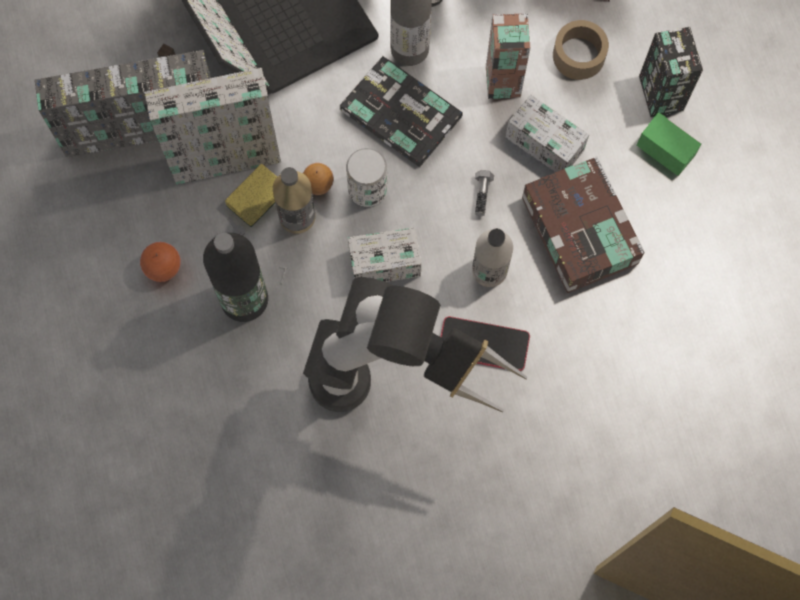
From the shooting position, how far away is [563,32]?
2.58 meters

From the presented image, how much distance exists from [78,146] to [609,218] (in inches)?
38.89

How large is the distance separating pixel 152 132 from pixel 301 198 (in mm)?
354

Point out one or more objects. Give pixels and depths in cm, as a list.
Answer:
- block (668,144): 250.3 cm
- box (214,126): 234.3 cm

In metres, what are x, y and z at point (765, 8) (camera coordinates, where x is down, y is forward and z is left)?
(-0.569, 2.651, -0.714)

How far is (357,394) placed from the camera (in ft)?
7.83

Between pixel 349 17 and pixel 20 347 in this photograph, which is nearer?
pixel 20 347

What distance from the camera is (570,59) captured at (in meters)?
2.56

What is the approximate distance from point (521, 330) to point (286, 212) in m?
0.47

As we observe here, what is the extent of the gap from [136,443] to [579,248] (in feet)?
2.82

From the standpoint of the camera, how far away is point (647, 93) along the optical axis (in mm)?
2568

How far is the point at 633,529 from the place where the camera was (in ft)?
7.72

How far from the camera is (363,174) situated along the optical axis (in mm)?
2428

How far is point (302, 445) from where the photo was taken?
239.4 centimetres

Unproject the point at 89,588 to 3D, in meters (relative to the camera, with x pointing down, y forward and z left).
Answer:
(0.493, 2.320, 0.531)

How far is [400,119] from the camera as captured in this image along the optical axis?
2556 millimetres

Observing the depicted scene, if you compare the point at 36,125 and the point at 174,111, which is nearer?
the point at 174,111

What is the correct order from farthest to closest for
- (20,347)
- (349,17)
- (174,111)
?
(349,17) → (20,347) → (174,111)
